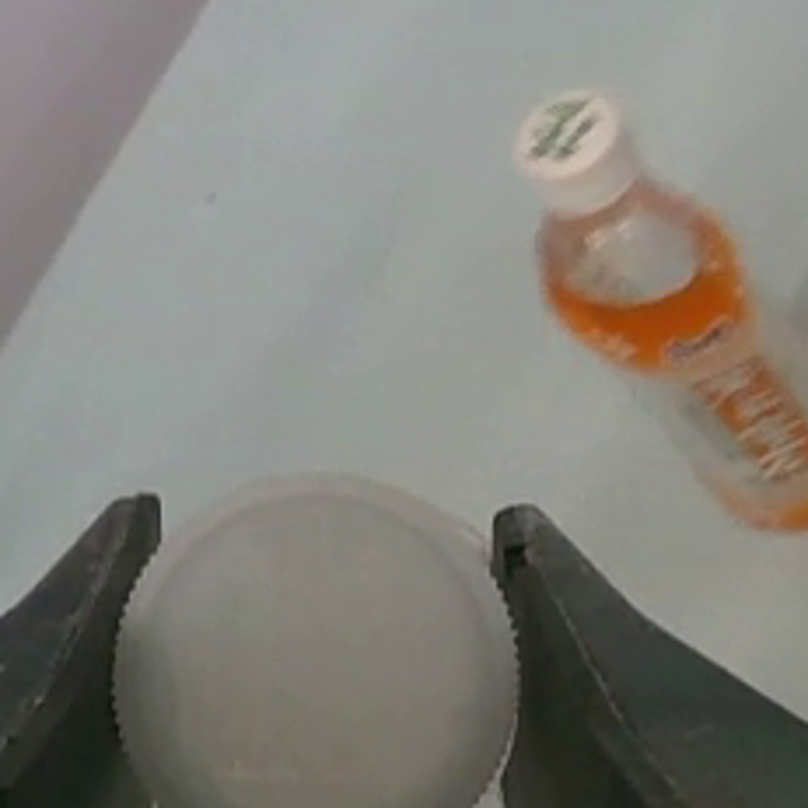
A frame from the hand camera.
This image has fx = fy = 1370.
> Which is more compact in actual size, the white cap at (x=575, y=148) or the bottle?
The white cap.
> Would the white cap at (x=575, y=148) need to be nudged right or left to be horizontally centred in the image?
Left.
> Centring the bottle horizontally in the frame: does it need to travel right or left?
Left.
